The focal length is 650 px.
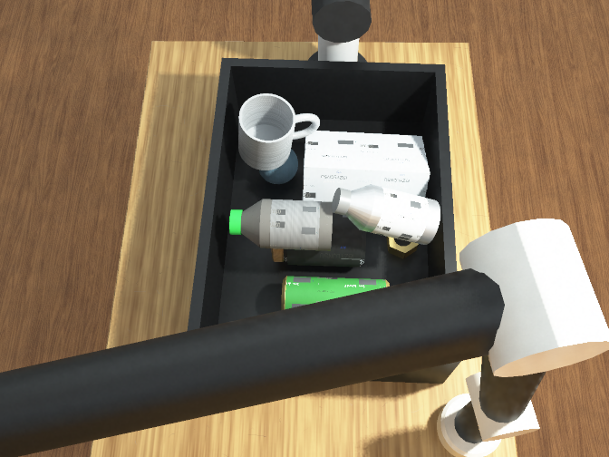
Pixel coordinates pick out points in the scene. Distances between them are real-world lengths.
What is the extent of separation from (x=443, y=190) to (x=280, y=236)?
206 millimetres

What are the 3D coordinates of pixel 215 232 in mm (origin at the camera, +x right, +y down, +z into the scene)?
(-109, 5, 796)

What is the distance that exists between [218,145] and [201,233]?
12.2cm

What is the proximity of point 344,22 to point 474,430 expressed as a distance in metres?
0.512

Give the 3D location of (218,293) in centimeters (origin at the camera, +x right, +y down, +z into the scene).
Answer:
(-11.0, 8.3, 83.9)

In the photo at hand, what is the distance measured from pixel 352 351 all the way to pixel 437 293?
0.156ft

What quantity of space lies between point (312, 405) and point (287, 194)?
294 millimetres

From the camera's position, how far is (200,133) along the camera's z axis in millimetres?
971

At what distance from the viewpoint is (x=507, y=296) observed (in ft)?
0.960

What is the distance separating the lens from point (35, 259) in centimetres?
173.1

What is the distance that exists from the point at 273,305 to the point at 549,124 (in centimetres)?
134.1

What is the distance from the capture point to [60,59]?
2.016 metres

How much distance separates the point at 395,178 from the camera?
32.29 inches

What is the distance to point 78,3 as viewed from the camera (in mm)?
2113

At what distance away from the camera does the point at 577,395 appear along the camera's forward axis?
155.3 centimetres

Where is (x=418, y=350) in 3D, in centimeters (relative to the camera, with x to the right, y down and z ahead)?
(5.2, 5.6, 29.7)

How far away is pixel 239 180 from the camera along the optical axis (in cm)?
93.2

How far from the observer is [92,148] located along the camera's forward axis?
1.876 metres
